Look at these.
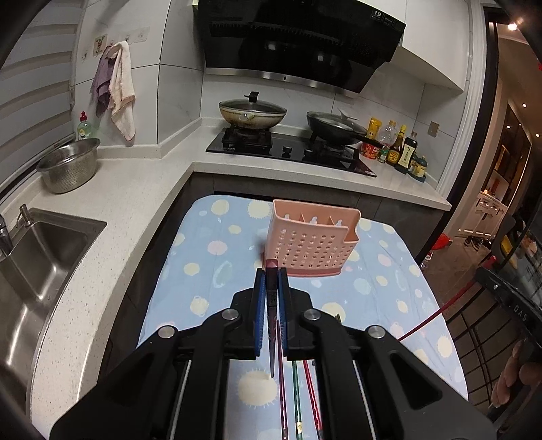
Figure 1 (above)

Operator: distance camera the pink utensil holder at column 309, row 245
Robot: 39 cm
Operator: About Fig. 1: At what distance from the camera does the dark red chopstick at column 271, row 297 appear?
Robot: 12 cm
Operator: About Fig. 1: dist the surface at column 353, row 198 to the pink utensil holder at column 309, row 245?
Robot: 53 cm
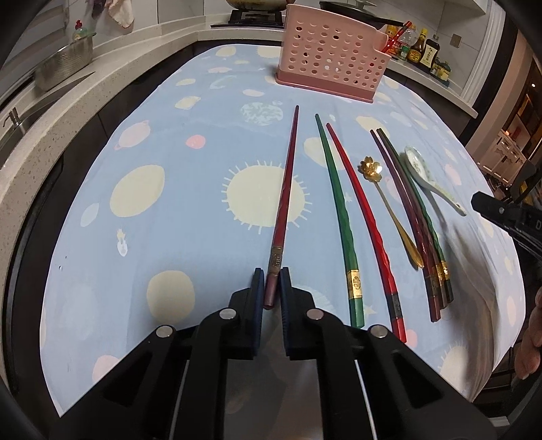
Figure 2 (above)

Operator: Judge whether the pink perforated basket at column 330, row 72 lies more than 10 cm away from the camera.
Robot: yes
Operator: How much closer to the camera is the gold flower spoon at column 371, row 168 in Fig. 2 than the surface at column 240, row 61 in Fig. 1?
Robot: 67 cm
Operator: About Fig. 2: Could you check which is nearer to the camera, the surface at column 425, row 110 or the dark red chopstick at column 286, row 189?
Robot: the dark red chopstick at column 286, row 189
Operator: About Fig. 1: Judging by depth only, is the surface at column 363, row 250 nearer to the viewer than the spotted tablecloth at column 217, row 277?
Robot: no
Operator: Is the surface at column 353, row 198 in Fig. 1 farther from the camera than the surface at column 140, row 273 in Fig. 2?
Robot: yes
